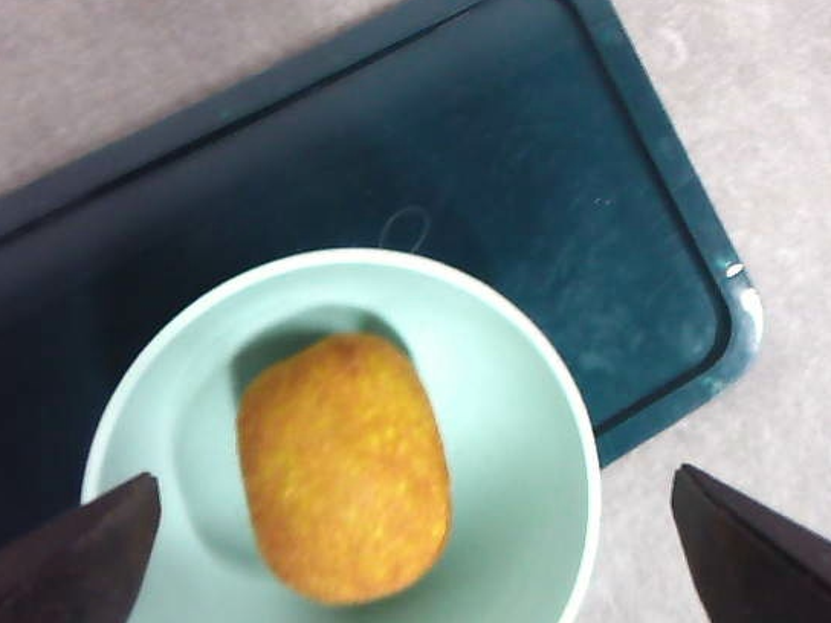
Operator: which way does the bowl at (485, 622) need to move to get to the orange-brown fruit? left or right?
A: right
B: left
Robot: B: left
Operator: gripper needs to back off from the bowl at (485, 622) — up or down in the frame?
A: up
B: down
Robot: A: up
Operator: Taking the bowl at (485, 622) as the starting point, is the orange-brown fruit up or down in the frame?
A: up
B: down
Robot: A: up
